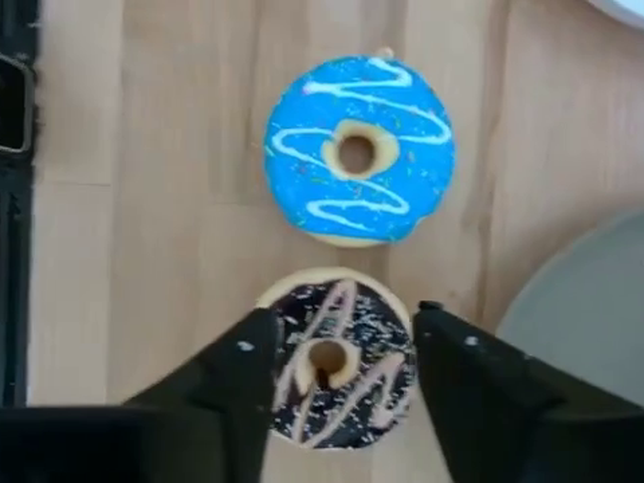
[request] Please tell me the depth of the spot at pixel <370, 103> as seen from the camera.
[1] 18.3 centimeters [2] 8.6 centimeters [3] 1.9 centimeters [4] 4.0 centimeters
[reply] [1] 18.3 centimeters
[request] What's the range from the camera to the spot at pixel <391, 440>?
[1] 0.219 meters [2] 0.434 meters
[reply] [1] 0.219 meters
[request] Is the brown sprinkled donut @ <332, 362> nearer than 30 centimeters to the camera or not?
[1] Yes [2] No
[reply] [1] Yes
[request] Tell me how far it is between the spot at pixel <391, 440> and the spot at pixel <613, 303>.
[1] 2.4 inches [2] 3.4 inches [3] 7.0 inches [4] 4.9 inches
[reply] [4] 4.9 inches
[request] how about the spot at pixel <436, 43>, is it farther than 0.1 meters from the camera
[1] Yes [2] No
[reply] [1] Yes
